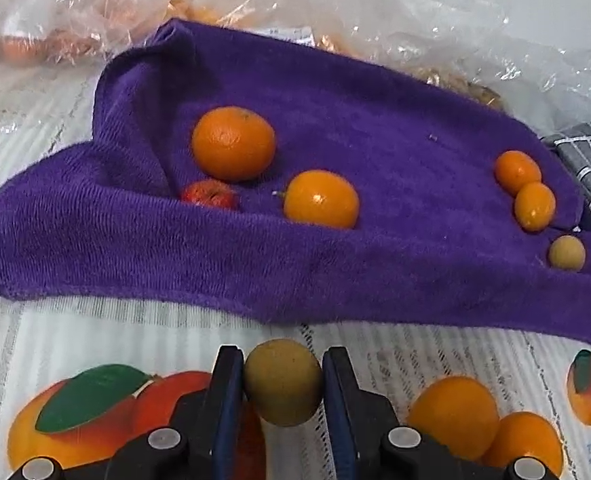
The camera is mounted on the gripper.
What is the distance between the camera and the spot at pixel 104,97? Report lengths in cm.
18.7 centimetres

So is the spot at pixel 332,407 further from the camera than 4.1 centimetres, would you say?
Yes

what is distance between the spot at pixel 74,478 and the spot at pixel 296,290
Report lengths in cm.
9.9 centimetres

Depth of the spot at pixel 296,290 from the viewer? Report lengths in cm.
14.8 centimetres

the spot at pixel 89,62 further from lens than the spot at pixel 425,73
No

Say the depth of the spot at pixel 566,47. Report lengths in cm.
42.9 centimetres

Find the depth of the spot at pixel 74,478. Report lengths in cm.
6.4 centimetres

